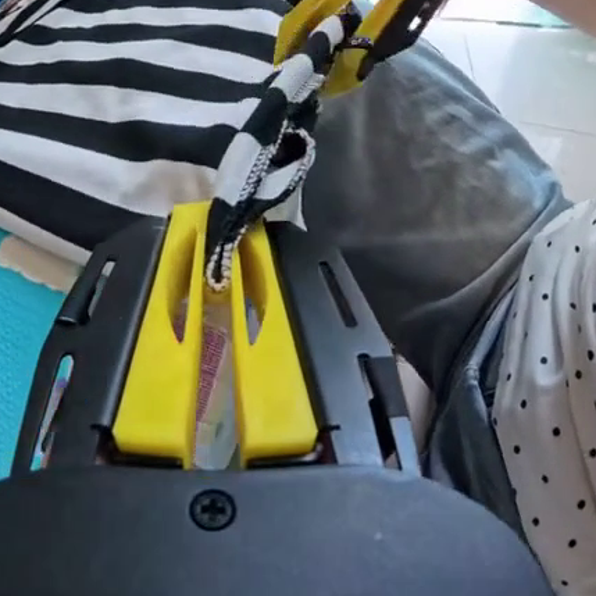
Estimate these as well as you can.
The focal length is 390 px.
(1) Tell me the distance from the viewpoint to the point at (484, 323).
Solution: Roughly 0.447 m.
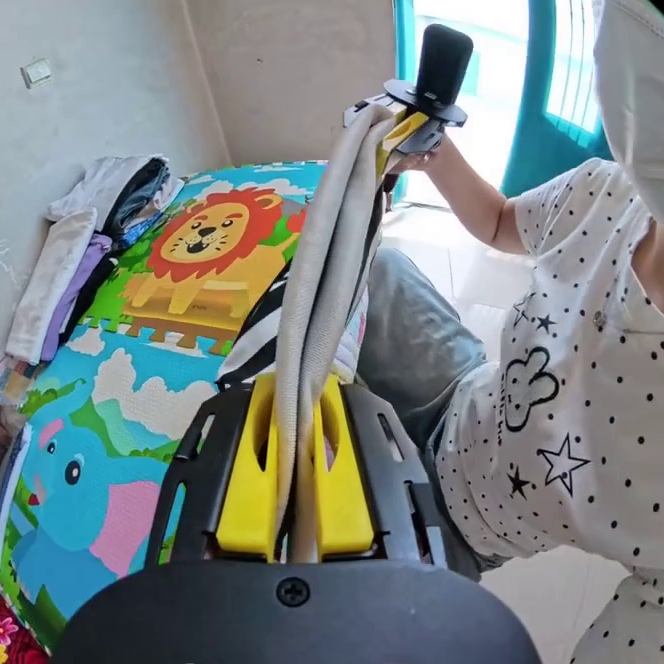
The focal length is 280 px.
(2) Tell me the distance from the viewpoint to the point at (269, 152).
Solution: Roughly 1.927 m.
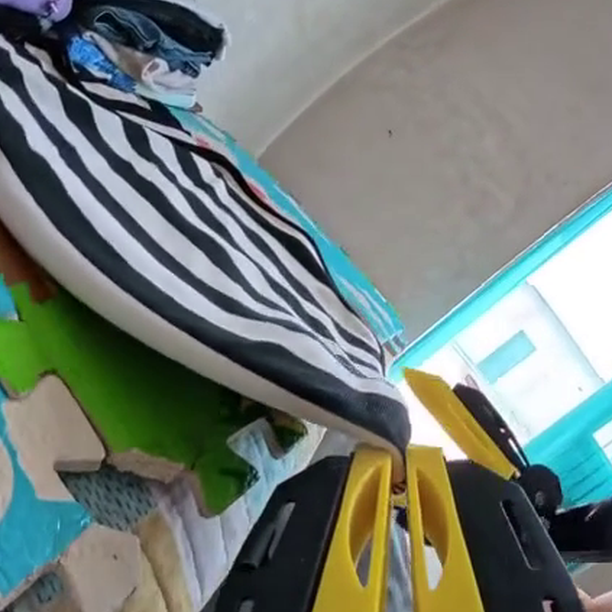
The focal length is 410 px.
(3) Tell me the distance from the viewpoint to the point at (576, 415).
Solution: Roughly 1.846 m.
